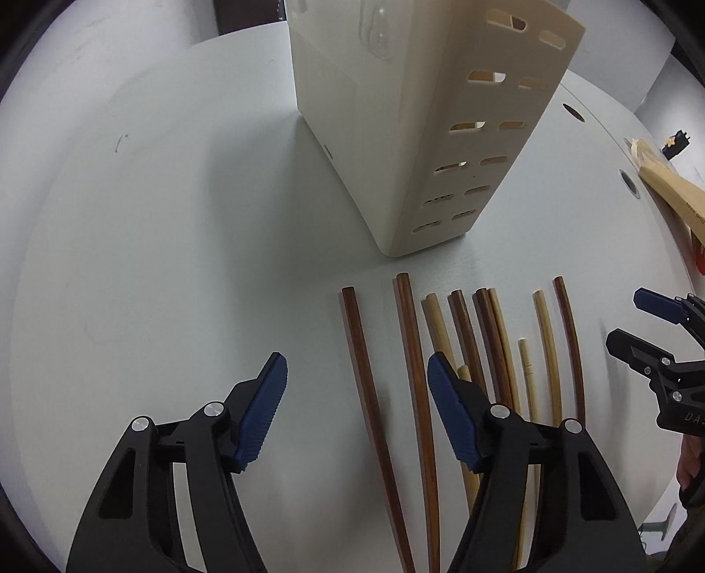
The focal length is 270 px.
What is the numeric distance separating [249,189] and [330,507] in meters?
0.201

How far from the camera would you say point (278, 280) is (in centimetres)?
14.6

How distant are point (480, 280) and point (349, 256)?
3.21 inches

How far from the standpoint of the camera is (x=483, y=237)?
0.544 feet

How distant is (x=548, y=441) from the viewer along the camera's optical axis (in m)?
0.061

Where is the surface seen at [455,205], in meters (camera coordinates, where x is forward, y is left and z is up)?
(0.123, -0.049, 0.043)

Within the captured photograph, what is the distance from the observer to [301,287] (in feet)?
0.477

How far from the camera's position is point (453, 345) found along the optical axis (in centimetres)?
13.9

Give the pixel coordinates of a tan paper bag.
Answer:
[674,199]

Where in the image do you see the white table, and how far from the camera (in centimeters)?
(176, 229), 15.4 centimeters

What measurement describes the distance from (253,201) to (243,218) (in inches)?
0.60

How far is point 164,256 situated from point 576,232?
0.332 m

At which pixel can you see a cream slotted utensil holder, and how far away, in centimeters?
(423, 132), 7.8 centimeters

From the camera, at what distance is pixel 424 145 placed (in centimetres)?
8.3

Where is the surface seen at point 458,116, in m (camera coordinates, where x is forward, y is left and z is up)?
(0.070, -0.033, 0.057)

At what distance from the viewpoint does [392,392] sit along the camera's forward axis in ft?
0.426

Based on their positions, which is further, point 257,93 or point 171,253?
point 257,93

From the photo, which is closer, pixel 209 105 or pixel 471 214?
pixel 471 214

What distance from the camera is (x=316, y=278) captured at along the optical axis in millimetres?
148

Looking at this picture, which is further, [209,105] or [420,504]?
[209,105]
